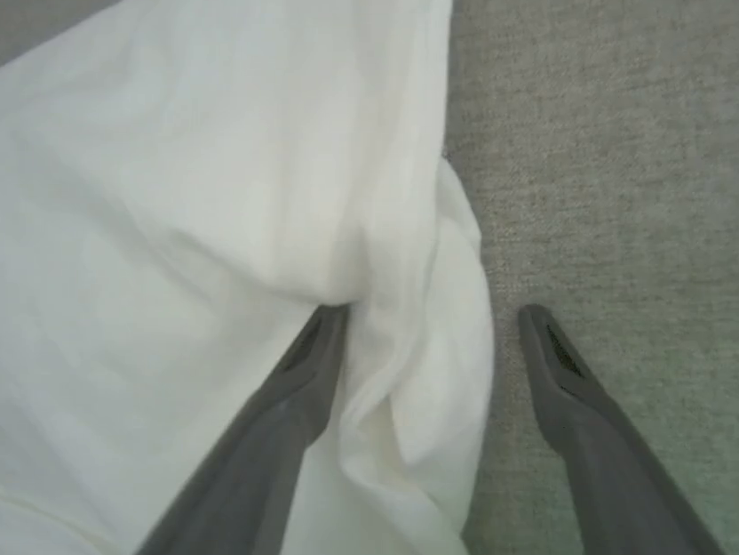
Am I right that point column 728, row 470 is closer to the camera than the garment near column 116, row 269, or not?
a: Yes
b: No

a

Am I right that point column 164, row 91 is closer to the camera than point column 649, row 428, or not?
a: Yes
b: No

b

